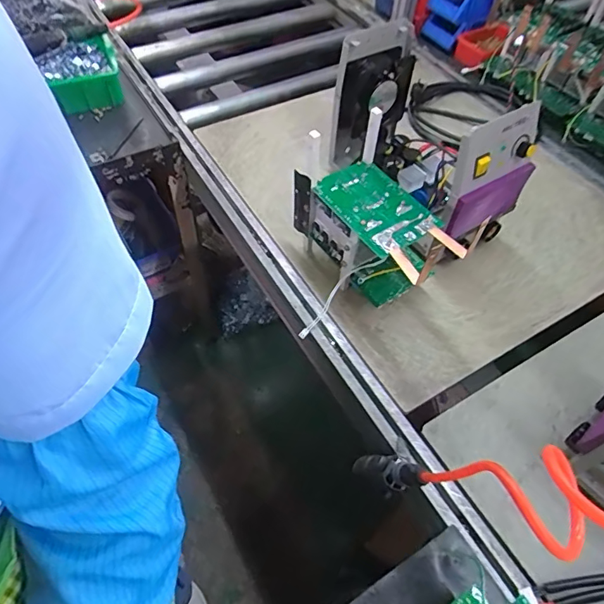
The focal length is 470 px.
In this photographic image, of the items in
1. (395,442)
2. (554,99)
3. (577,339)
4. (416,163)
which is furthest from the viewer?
(554,99)

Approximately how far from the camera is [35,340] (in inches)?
7.92

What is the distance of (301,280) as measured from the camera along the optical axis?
2.423ft

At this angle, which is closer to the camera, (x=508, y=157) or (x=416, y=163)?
(x=508, y=157)

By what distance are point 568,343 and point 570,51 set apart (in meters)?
0.576

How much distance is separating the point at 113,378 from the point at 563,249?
0.765 m

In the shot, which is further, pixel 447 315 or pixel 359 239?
pixel 447 315

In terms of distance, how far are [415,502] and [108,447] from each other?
91.9 cm

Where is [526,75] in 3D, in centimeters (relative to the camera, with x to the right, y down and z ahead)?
(50.8, -51.3, 106.2)

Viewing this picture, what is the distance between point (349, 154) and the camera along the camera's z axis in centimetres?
90.7

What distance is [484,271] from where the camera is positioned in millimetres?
759

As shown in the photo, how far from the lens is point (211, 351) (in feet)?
4.710

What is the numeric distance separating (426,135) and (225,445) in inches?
36.10

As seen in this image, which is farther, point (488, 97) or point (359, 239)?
point (488, 97)

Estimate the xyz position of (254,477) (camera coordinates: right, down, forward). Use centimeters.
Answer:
(-12.3, 45.7, 121.9)

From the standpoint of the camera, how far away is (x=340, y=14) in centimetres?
134.0

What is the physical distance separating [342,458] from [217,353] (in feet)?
1.652

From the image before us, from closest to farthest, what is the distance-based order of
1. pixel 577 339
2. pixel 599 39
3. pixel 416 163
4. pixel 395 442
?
pixel 395 442, pixel 577 339, pixel 416 163, pixel 599 39

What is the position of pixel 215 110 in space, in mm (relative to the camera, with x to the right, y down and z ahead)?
(-188, -417, 1020)

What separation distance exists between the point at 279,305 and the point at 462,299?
11.22 inches

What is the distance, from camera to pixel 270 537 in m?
1.141

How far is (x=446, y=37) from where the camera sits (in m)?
1.128

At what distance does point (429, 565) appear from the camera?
0.505 meters
